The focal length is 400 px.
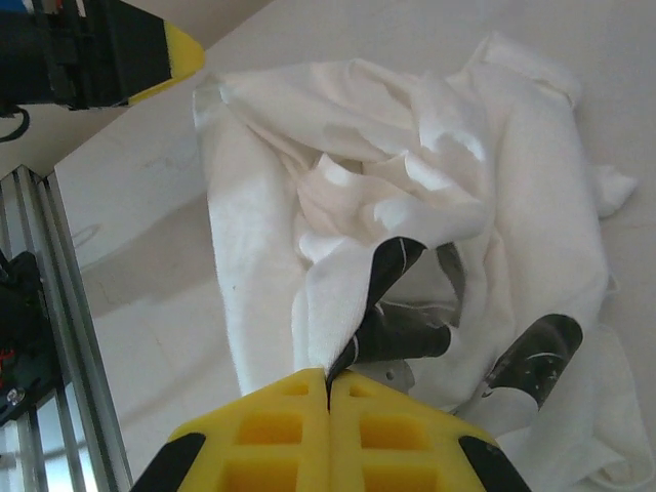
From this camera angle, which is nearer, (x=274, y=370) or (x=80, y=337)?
(x=274, y=370)

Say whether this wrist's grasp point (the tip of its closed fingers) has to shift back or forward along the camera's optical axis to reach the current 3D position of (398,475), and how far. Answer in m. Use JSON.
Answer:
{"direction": "back", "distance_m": 0.035}

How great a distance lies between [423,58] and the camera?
1.322 ft

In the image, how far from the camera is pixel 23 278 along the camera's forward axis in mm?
433

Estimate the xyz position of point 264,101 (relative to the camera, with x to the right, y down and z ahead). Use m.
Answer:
(-0.042, -0.099, 0.276)

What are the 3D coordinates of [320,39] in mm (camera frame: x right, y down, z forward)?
(-7, -251, 487)

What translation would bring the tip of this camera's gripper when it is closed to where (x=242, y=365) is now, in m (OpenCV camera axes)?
(-0.044, 0.027, 0.111)

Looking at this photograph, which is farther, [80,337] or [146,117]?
[146,117]

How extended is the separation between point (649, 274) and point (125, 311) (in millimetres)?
398

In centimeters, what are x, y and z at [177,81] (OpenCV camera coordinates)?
(-10.3, -11.5, 27.8)

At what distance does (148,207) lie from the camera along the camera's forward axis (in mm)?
435

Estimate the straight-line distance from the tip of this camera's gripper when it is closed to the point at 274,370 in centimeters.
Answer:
11.1

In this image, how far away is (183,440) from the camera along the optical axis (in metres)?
0.06

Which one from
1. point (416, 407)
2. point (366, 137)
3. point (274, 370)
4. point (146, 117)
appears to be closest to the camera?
point (416, 407)

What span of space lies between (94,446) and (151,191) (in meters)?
0.26

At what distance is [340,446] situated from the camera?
6.1 centimetres

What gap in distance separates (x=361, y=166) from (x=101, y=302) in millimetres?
285

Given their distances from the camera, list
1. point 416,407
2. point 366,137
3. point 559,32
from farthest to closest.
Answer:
1. point 559,32
2. point 366,137
3. point 416,407

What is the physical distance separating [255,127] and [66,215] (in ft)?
1.12

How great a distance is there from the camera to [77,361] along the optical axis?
35.7 centimetres

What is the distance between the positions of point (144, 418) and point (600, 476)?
0.29m

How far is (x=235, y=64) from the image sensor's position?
527mm

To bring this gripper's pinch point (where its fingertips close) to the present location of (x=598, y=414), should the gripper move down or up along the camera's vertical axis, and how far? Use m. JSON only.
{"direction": "down", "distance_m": 0.053}

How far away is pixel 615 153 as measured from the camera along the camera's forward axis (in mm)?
280

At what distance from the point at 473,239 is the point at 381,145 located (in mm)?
81

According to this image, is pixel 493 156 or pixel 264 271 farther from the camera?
pixel 493 156

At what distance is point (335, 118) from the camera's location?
0.26 m
